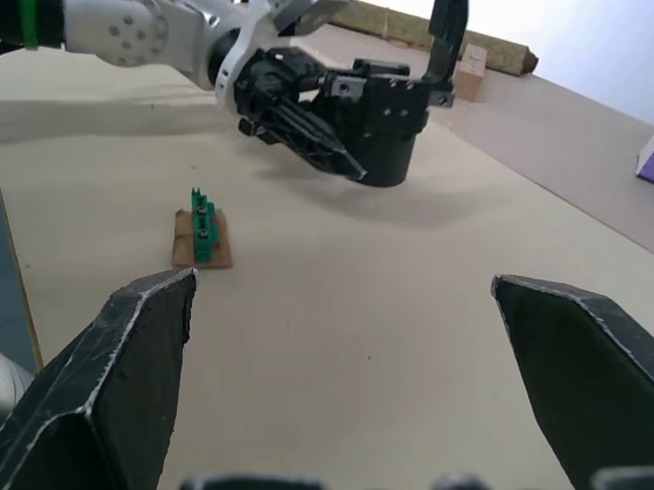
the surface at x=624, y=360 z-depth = 6.6 centimeters
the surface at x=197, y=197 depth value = 25.7 centimeters
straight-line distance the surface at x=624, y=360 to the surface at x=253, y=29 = 27.8 centimeters
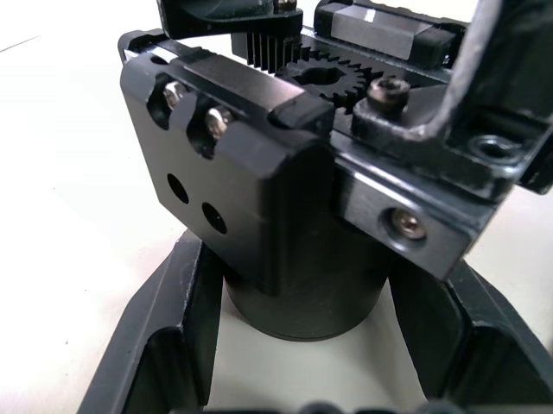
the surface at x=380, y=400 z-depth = 8.0 centimeters
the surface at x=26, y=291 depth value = 9.7 centimeters
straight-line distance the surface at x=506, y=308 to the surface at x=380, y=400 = 3.8 centimeters
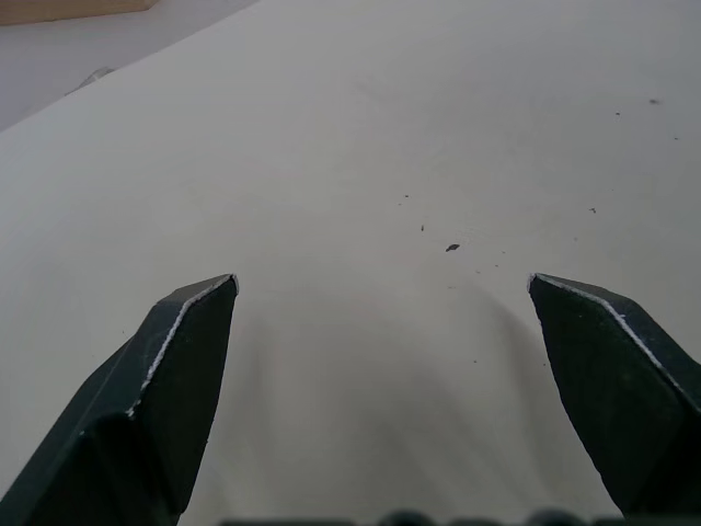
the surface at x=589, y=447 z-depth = 7.6 centimeters
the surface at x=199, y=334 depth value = 7.7 centimeters
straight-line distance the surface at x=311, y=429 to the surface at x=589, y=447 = 6.3 centimeters
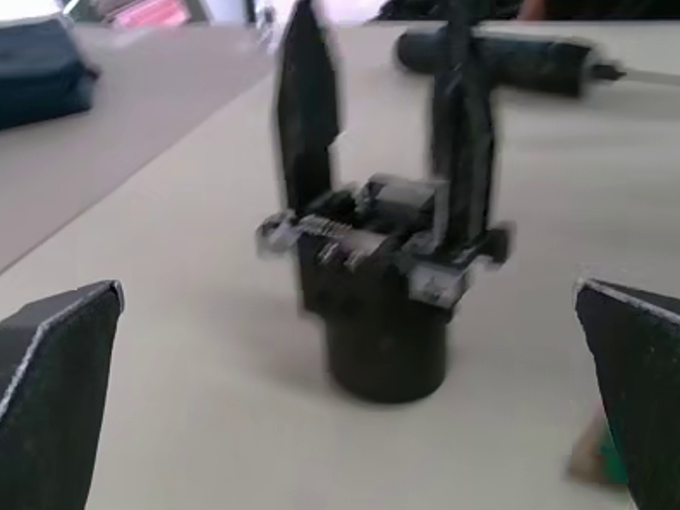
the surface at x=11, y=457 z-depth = 6.3 centimeters
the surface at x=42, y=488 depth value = 6.8 centimeters
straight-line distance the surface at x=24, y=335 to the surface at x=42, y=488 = 1.6 centimeters
